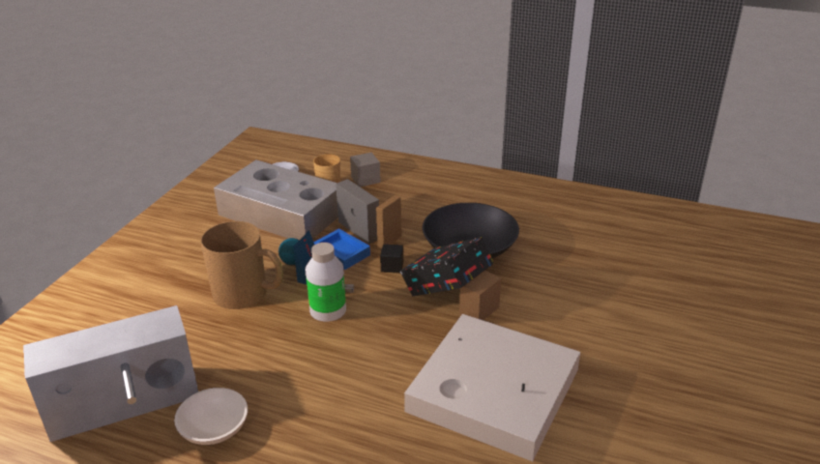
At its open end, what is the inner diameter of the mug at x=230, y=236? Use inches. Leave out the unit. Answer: 3
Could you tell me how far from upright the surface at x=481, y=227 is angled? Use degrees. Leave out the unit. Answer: 53
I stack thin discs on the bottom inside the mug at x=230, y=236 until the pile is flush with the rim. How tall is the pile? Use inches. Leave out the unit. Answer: 4
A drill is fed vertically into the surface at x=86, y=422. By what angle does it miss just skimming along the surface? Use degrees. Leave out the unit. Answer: 0
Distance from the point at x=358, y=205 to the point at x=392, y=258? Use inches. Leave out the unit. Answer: 5
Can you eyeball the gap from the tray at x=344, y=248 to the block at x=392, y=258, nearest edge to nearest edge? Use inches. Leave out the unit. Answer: 1
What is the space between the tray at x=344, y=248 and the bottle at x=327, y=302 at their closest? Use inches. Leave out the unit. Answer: 3
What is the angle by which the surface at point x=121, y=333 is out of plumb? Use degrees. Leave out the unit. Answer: 90
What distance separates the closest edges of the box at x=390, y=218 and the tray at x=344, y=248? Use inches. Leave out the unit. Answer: 1
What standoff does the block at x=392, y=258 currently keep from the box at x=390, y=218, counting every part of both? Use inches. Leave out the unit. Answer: 1
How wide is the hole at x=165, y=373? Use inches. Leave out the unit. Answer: 2
